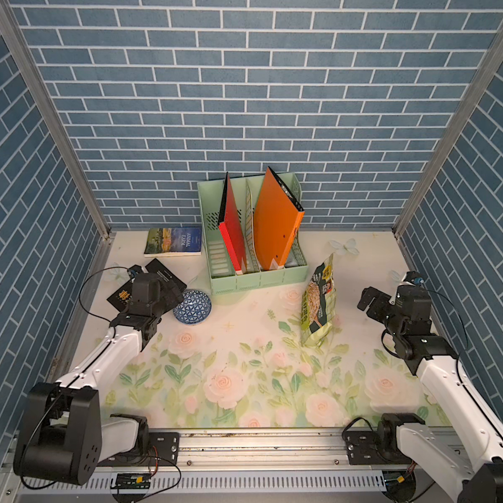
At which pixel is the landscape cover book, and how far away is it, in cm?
(161, 242), 118.0 cm
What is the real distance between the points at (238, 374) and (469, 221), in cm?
80.2
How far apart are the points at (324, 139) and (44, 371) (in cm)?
109.0
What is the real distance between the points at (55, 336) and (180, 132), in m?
0.733
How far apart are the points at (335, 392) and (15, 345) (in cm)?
83.7
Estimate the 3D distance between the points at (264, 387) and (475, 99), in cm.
99.3
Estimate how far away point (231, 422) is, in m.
0.792
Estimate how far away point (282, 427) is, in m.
0.786
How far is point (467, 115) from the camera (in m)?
0.895
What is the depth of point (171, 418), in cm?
79.6
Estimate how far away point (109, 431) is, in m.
0.538
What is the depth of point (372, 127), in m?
0.945
